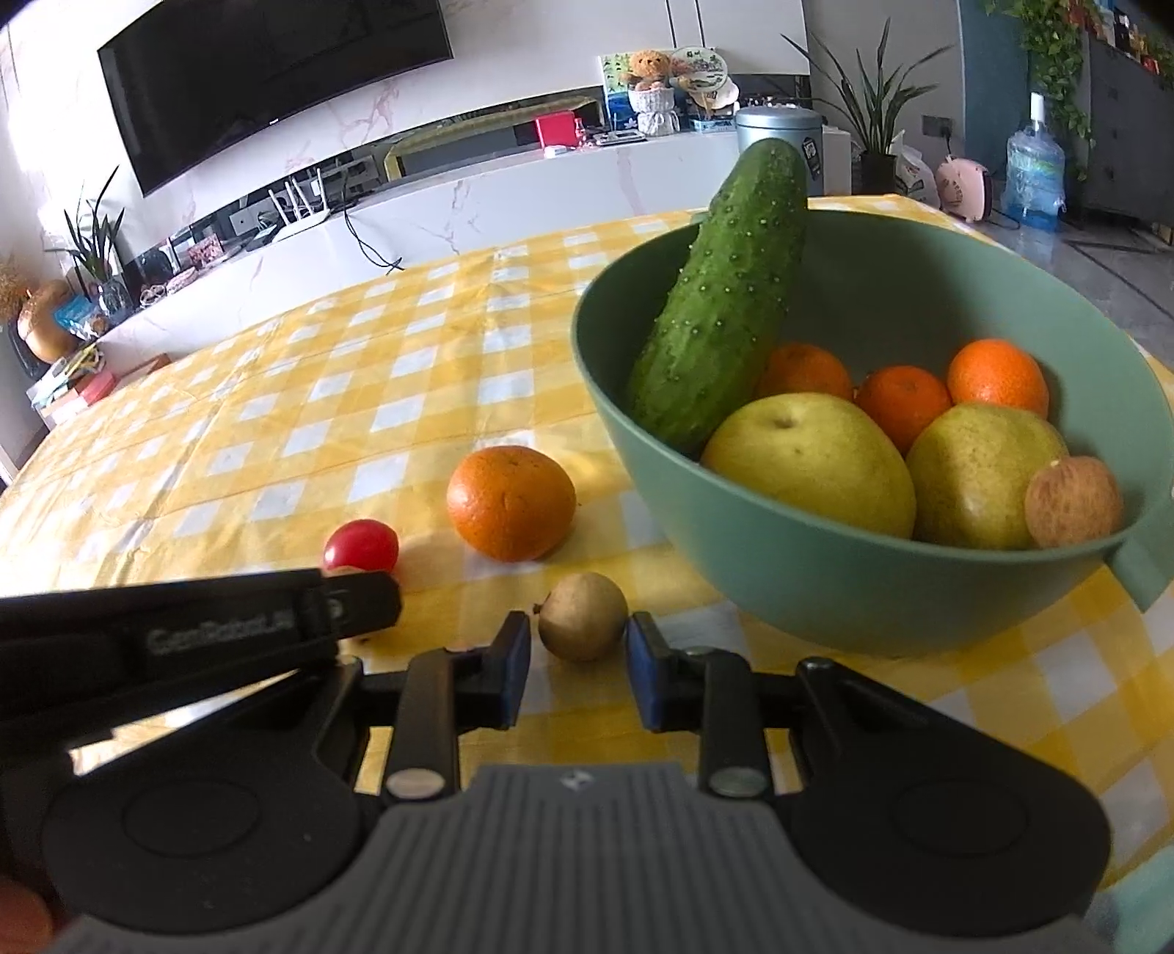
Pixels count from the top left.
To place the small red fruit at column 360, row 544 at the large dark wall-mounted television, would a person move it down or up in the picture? up
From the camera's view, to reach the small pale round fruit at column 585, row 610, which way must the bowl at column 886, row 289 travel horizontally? left
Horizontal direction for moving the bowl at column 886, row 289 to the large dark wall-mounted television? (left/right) left
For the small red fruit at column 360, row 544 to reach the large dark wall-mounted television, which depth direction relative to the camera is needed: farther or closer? farther
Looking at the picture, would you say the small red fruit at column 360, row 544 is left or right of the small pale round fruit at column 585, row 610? left
